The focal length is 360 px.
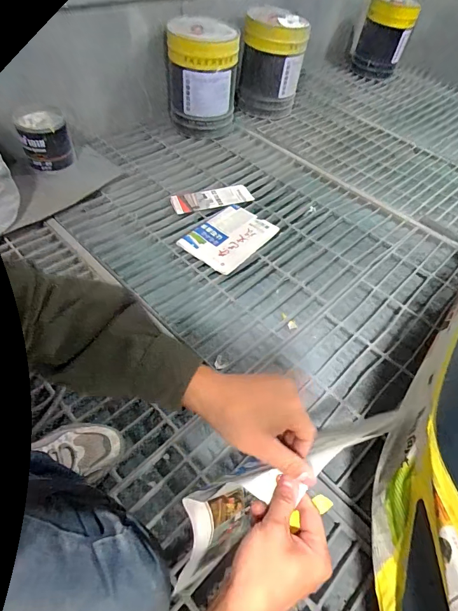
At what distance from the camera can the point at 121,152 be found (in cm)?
130.0

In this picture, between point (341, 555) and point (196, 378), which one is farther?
point (341, 555)

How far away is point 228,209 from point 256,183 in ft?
0.745

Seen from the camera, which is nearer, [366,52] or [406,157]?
[406,157]

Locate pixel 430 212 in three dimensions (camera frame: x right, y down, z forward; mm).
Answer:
(739, -341, 1329)

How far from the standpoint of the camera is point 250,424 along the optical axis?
32.3 centimetres

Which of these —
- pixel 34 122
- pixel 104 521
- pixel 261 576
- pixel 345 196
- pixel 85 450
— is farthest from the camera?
pixel 345 196

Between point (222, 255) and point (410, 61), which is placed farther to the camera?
point (410, 61)

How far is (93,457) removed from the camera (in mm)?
626

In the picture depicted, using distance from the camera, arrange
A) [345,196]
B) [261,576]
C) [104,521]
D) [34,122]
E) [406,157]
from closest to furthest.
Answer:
[261,576] → [104,521] → [34,122] → [345,196] → [406,157]

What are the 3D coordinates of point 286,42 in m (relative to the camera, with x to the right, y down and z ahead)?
(0.218, -0.996, 1.374)

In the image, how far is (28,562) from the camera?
30.6 cm

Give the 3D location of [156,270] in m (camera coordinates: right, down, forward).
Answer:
(-0.210, -0.100, 1.047)

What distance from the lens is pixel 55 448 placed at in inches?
24.08

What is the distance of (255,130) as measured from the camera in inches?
62.57

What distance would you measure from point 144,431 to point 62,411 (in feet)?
0.544

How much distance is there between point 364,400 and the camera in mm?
873

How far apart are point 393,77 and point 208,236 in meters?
1.768

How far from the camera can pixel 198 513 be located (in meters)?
0.460

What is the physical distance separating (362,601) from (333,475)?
0.656 ft

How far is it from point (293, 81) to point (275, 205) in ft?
2.097

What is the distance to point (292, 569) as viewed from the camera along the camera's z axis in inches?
11.80

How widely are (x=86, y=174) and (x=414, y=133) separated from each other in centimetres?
152.8
